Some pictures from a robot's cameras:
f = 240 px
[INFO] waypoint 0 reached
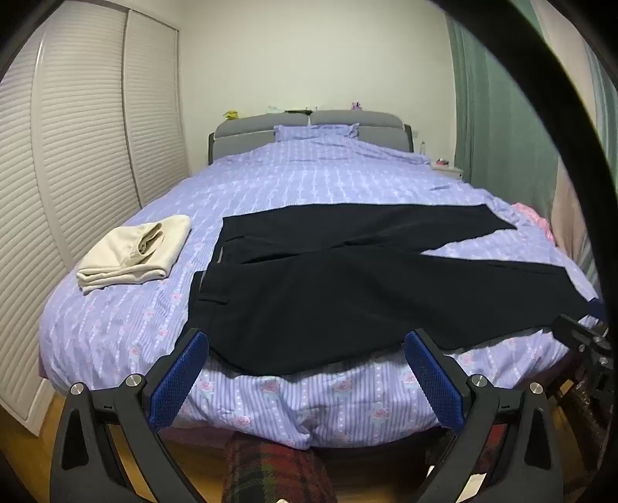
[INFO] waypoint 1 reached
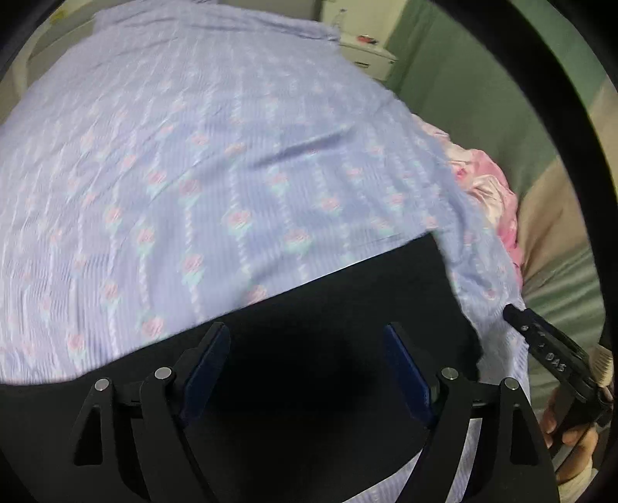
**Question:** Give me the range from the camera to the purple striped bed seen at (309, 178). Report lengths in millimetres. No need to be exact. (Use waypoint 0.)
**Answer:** About 987 mm

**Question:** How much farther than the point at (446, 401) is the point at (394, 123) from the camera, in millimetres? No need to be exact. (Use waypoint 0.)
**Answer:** About 1791 mm

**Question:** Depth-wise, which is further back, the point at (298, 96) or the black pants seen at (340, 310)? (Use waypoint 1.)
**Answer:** The point at (298, 96)

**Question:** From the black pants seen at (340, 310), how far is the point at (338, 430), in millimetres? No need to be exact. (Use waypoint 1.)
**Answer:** About 110 mm

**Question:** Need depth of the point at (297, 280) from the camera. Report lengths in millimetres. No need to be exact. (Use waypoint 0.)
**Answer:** About 418 mm

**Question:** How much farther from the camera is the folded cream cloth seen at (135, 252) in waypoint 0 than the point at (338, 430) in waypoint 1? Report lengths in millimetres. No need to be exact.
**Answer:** 305 mm

